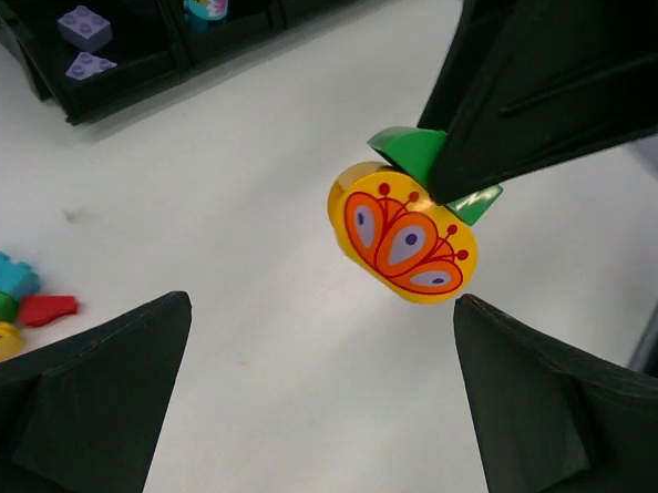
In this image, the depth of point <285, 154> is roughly 16.9in.
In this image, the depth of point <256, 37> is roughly 17.7in.
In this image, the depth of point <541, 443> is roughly 3.4in.
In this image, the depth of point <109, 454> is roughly 3.9in.
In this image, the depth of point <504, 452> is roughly 4.1in.
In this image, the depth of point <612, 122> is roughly 5.6in.
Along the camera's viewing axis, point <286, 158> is 16.8in out.
